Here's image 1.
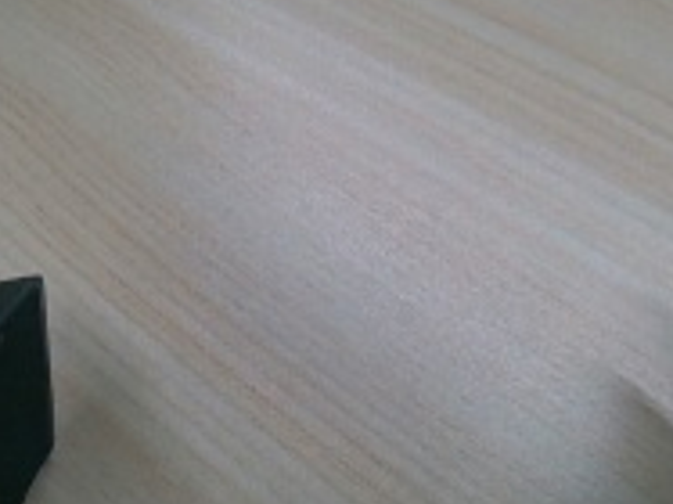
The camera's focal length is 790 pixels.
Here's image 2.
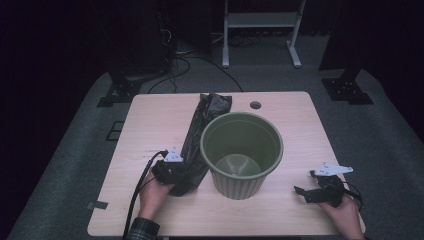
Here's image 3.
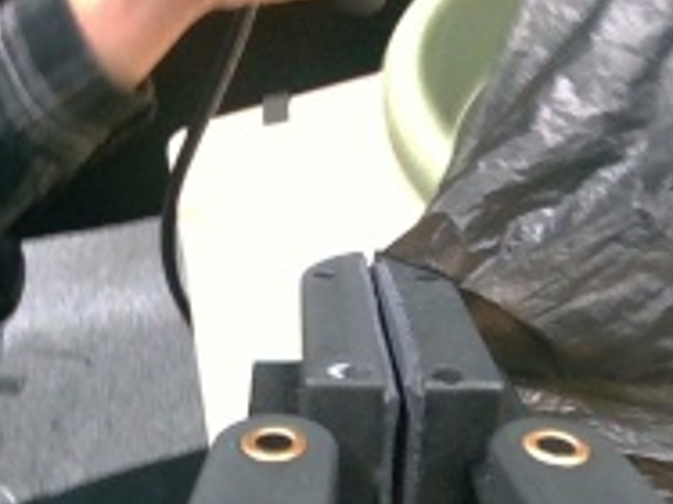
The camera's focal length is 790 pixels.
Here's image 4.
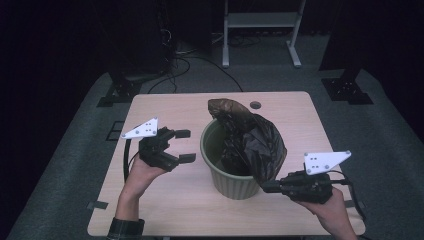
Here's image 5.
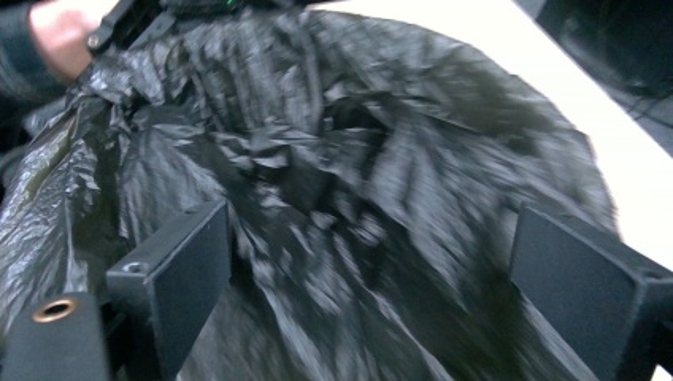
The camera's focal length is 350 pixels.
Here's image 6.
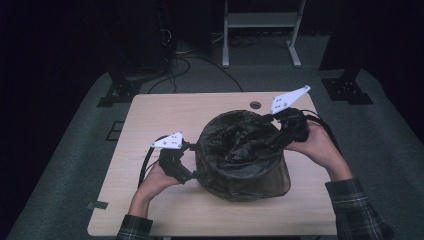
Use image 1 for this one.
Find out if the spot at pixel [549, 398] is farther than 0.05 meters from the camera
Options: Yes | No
Yes
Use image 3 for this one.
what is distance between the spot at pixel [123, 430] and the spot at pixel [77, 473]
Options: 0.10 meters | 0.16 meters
0.10 meters
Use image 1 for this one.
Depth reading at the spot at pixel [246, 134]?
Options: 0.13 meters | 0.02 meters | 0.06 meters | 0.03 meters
0.13 meters
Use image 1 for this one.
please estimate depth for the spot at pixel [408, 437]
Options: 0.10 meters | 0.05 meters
0.10 meters
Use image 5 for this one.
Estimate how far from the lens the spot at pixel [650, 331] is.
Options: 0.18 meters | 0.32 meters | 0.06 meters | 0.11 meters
0.06 meters
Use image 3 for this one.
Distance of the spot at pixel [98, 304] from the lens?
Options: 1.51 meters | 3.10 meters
1.51 meters
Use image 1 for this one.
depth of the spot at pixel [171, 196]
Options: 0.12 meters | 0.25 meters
0.12 meters
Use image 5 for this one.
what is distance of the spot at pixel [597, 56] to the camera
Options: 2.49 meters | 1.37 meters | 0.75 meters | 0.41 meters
1.37 meters
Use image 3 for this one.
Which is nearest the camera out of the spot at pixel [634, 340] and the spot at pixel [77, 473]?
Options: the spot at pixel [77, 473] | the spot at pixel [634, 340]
the spot at pixel [634, 340]
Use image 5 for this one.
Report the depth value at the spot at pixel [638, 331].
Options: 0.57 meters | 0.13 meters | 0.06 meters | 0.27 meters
0.06 meters
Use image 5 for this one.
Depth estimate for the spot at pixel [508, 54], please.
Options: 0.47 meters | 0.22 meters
0.47 meters
